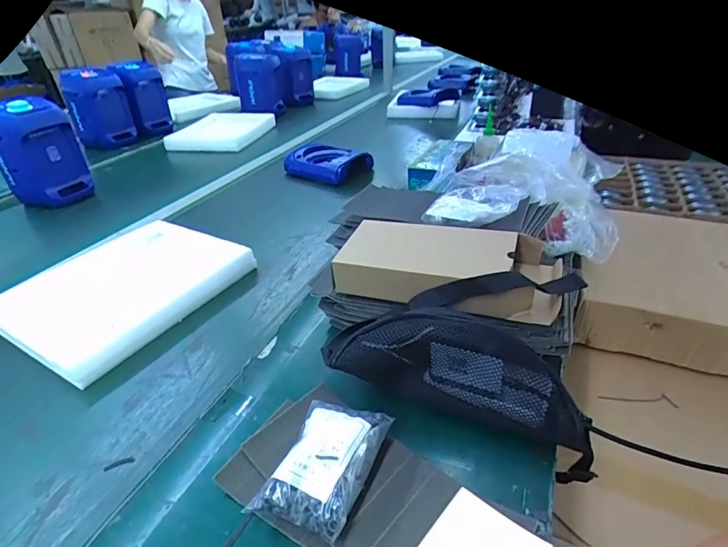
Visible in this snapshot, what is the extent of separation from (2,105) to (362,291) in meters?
0.98

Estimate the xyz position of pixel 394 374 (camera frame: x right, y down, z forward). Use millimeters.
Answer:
(35, 117, 487)

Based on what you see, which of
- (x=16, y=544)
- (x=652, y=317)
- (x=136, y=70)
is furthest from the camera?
(x=136, y=70)

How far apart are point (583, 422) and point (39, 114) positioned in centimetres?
118.1

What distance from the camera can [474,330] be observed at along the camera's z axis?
44.8 centimetres

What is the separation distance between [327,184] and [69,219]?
71.0 centimetres

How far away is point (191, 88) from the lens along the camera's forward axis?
180.0 cm

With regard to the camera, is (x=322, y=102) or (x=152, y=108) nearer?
(x=152, y=108)

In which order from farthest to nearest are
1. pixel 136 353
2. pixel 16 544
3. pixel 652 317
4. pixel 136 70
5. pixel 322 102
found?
pixel 322 102
pixel 136 70
pixel 652 317
pixel 136 353
pixel 16 544

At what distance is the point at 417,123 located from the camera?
4.768ft

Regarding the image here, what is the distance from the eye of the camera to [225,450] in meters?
0.48

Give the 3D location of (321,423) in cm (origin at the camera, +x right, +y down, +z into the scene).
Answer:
(-4.4, 15.5, 43.7)

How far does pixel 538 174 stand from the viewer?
704 millimetres

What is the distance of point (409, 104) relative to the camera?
1.43 meters

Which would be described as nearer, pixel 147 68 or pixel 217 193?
pixel 217 193

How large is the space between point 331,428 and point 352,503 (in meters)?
0.07

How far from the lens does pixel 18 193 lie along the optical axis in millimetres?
1040

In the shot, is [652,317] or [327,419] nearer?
[327,419]

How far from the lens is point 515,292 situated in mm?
492

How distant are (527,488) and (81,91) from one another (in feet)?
4.98

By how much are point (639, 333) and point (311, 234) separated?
0.64 metres

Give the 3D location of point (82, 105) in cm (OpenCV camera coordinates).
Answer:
(-86.2, -51.4, 129.3)

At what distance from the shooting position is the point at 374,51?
2.15 meters
